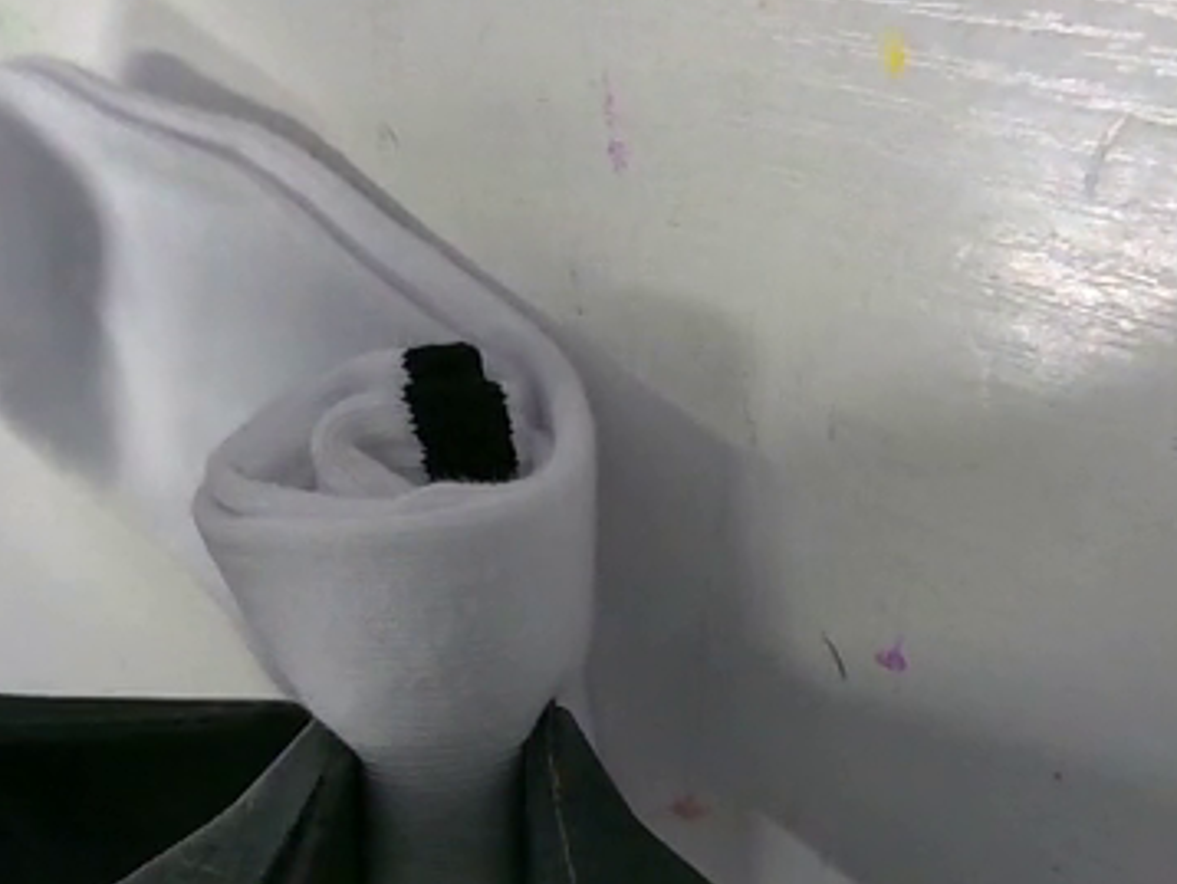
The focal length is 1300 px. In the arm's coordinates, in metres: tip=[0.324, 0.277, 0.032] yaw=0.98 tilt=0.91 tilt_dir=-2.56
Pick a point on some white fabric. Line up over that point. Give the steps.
White fabric: at (189, 313)
Spot straight below the gripper: (584, 662)
Error right in the picture: about -0.070 m
Error up in the picture: about 0.028 m
Picture right, in the arm's axes = (cos(yaw), sin(yaw)) = (cos(0.98), sin(0.98)) = (0.557, 0.830)
Picture up, in the arm's axes = (-sin(yaw), cos(yaw)) = (-0.830, 0.557)
Move = error right * picture right + error up * picture up = -0.070 * (0.557, 0.830) + 0.028 * (-0.830, 0.557) = (-0.062, -0.043) m
New position = tip + move = (0.324, 0.277) + (-0.062, -0.043) = (0.262, 0.234) m
Distance to move = sqrt((-0.062)^2 + (-0.043)^2) = 0.075 m
Lined up to begin with (within 0.02 m)? 0.075 >= 0.02, so no
